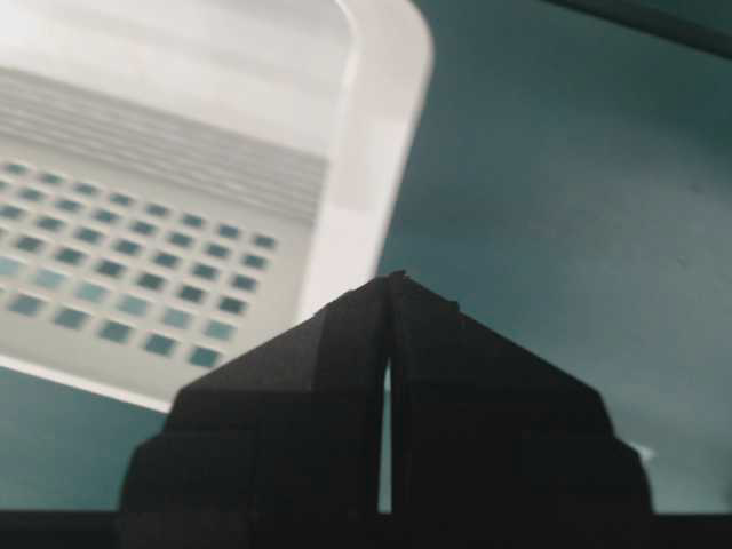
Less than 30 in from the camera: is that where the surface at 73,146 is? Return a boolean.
True
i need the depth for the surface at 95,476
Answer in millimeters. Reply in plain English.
The estimated depth of the surface at 95,476 from the camera is 416 mm.
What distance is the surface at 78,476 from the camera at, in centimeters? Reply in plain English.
The surface at 78,476 is at a depth of 41.8 cm.
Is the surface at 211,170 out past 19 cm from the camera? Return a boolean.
True
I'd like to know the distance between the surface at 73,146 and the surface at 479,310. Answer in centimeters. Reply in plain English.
The Euclidean distance from the surface at 73,146 to the surface at 479,310 measures 19.2 cm.
